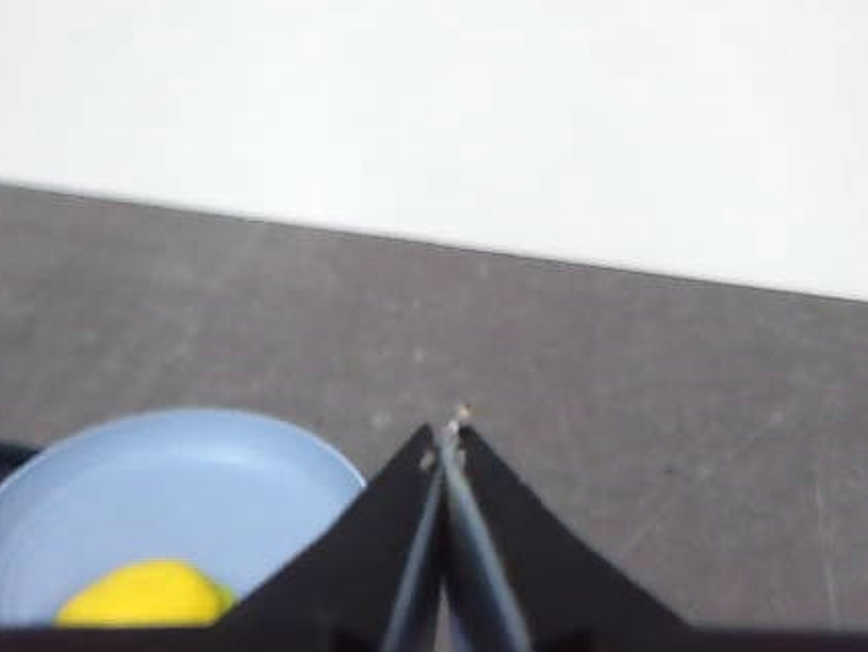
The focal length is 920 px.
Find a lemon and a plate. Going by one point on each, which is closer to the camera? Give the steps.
Lemon: pixel (146, 599), depth ≈ 37.9 cm
Plate: pixel (164, 499), depth ≈ 49.4 cm
Depths: 37.9 < 49.4
Closer to the camera: lemon
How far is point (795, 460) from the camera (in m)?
0.602
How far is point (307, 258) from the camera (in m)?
0.776
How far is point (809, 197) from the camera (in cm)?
78.6
